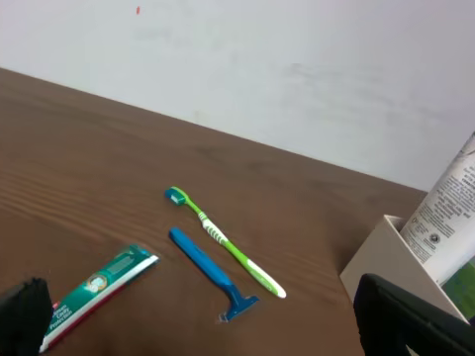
If a tape measure were stretched from the long blue handle to the white Pantene tube at x=457, y=217, which way would it unroll in the image, right or left?

right

When the white Pantene tube at x=457, y=217 is spotted before the teal toothpaste tube at x=135, y=260 during a straight side-to-side glance across the photo, toward which side, right or left, is the glance moving?

left

